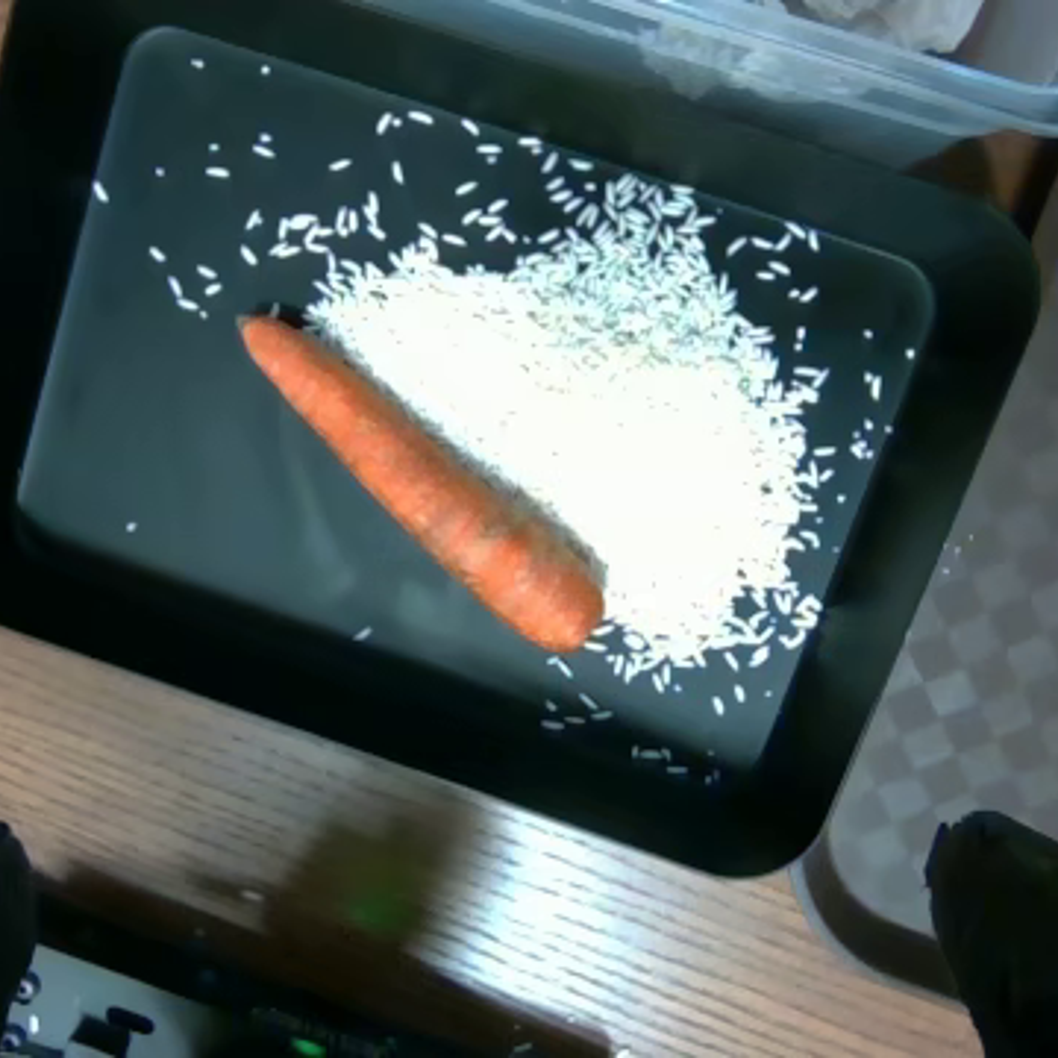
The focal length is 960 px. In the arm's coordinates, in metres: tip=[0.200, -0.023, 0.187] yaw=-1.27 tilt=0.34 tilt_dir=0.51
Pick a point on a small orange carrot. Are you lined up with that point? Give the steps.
Small orange carrot: pixel (489, 542)
Going straight down, the gripper lands at: (516, 575)
Offset right in the image ≈ -0.007 m
Offset up in the image ≈ 0.010 m
Image right, in the arm's axes = (cos(yaw), sin(yaw)) = (cos(-1.27), sin(-1.27)) = (0.296, -0.955)
Image up, in the arm's axes = (-sin(yaw), cos(yaw)) = (0.955, 0.296)
Move = offset right × image right + offset up × image up = -0.007 × (0.296, -0.955) + 0.010 × (0.955, 0.296) = (0.007, 0.010) m
New position = tip + move = (0.200, -0.023) + (0.007, 0.010) = (0.207, -0.013) m
Length of the move = √(0.007² + 0.010²) = 0.012 m
Lined up (within 0.02 m)? 0.012 < 0.02, so yes
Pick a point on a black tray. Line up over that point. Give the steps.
Black tray: pixel (104, 424)
Going straight down, the gripper lands at: (516, 575)
Offset right in the image ≈ -0.130 m
Offset up in the image ≈ 0.041 m
Image right, in the arm's axes = (cos(yaw), sin(yaw)) = (cos(-1.27), sin(-1.27)) = (0.296, -0.955)
Image up, in the arm's axes = (-sin(yaw), cos(yaw)) = (0.955, 0.296)
Move = offset right × image right + offset up × image up = -0.130 × (0.296, -0.955) + 0.041 × (0.955, 0.296) = (0.001, 0.136) m
New position = tip + move = (0.200, -0.023) + (0.001, 0.136) = (0.201, 0.113) m
Length of the move = √(0.001² + 0.136²) = 0.136 m
Lined up before moving (within 0.02 m)? 0.136 ≥ 0.02, so no
